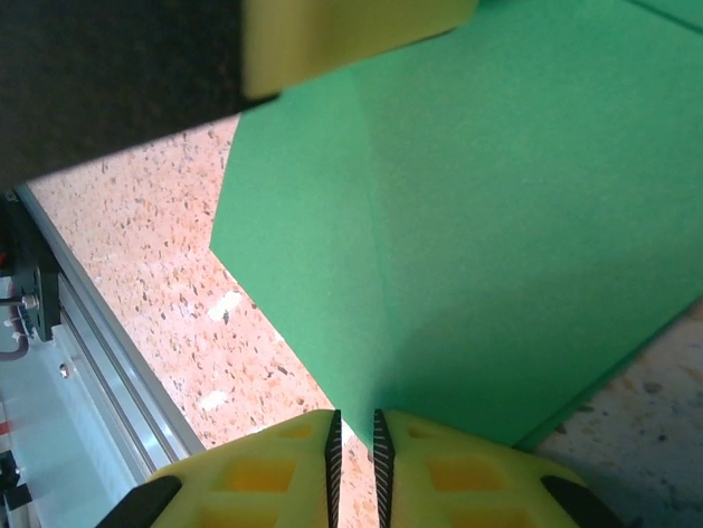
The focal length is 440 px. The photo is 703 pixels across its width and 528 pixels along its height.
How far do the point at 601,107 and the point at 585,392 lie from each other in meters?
0.040

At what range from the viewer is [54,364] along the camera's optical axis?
31.7 centimetres

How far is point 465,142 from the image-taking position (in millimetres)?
71

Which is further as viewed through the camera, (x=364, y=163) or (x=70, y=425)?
(x=70, y=425)

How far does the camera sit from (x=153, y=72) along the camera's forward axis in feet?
0.095

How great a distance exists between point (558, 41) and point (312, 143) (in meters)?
0.052

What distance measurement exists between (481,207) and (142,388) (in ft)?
0.620

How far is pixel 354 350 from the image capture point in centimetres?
9.8

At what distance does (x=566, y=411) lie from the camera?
6.7 centimetres

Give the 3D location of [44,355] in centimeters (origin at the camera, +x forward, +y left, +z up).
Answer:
(33.8, 24.0, -7.1)

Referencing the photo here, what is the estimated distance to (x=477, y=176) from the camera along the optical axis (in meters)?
0.071

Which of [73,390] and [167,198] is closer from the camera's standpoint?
[167,198]

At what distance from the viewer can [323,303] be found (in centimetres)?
10.2

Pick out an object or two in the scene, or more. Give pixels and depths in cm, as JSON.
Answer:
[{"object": "paper", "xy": [496, 243], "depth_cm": 7.1}]

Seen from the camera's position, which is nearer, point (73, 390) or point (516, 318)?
point (516, 318)

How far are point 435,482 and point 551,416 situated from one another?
0.021m

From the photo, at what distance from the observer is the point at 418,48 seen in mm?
73

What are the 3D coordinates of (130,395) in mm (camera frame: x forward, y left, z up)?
(216, 110, -65)
